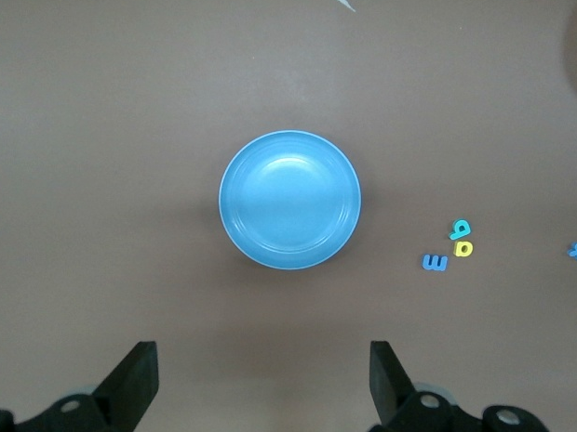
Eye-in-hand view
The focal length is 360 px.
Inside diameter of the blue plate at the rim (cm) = 18.5
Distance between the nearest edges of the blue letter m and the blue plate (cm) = 12.2
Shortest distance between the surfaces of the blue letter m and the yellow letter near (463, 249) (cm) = 1.2
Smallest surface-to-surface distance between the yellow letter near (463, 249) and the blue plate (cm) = 16.0
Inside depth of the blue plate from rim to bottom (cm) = 1.9
